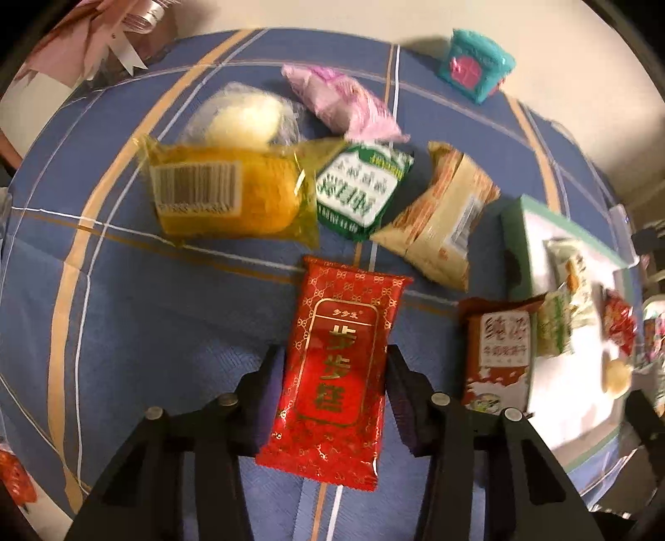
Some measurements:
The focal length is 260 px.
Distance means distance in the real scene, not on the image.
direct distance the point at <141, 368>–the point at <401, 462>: 0.163 m
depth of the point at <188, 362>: 0.121 m
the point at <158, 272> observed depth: 0.130 m
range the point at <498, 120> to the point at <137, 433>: 0.403 m
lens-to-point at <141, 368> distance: 0.115 m
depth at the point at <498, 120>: 0.217 m
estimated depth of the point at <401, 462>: 0.120 m
